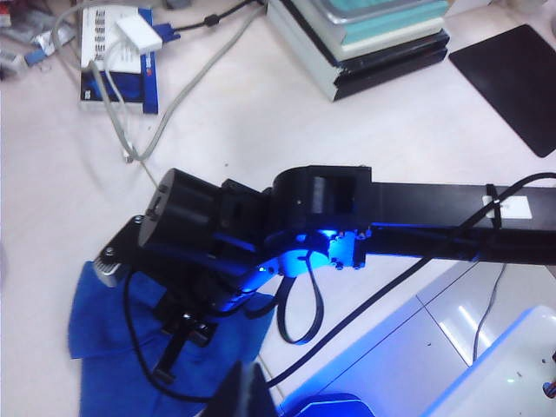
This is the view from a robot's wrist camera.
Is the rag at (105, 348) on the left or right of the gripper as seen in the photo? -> left
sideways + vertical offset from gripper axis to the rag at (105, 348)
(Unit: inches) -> left by 6.9 in and down by 9.5 in
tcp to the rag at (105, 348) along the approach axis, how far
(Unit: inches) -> 8.6 in
